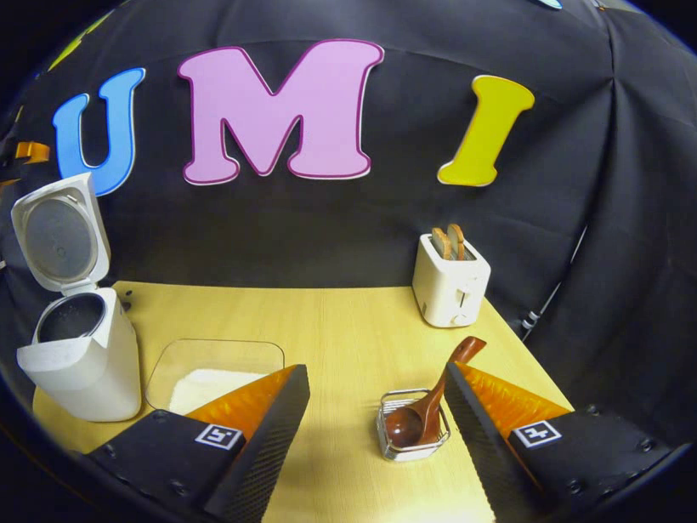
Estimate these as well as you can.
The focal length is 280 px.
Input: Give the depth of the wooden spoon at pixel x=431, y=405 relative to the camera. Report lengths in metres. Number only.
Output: 0.275
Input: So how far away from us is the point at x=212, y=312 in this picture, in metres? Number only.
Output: 0.601
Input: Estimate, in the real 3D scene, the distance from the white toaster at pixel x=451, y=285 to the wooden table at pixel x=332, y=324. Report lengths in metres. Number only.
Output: 0.273
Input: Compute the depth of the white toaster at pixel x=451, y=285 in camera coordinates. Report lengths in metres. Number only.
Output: 0.505
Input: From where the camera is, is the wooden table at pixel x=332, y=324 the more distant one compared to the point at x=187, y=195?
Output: yes
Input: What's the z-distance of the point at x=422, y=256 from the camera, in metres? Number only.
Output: 0.622
